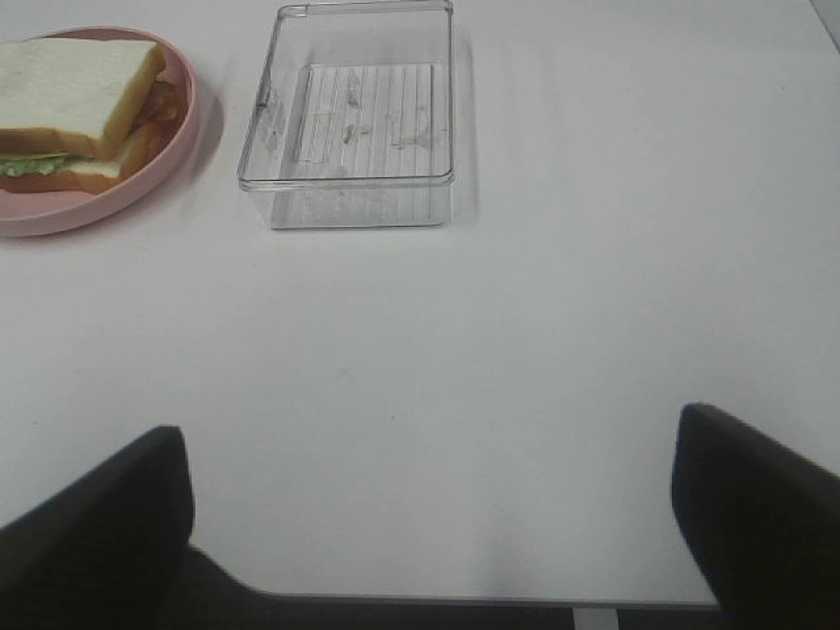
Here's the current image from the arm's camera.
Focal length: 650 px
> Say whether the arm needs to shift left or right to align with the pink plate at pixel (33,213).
left
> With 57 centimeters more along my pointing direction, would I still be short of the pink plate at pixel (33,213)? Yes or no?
No
